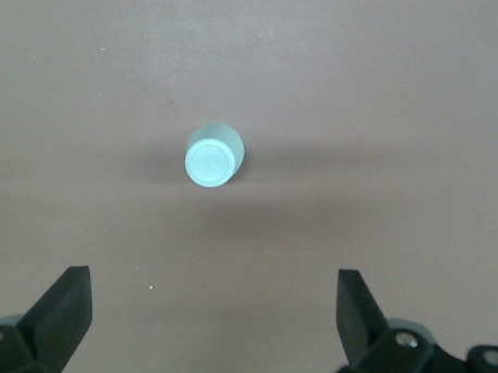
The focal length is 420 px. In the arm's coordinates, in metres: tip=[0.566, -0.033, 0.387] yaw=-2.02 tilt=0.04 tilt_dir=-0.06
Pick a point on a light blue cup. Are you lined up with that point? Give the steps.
Light blue cup: at (215, 146)
Where the gripper would land: (239, 154)
Gap right in the image ~ -0.026 m
Gap up in the image ~ 0.014 m
Image right, in the arm's axes = (cos(yaw), sin(yaw)) = (cos(-2.02), sin(-2.02)) = (-0.434, -0.901)
Image up, in the arm's axes = (-sin(yaw), cos(yaw)) = (0.901, -0.434)
Move = gap right * image right + gap up * image up = -0.026 * (-0.434, -0.901) + 0.014 * (0.901, -0.434) = (0.024, 0.017) m
New position = tip + move = (0.566, -0.033) + (0.024, 0.017) = (0.590, -0.016) m
Distance to move = sqrt(0.024**2 + 0.017**2) = 0.029 m
Lined up (within 0.02 m)? 0.029 >= 0.02, so no
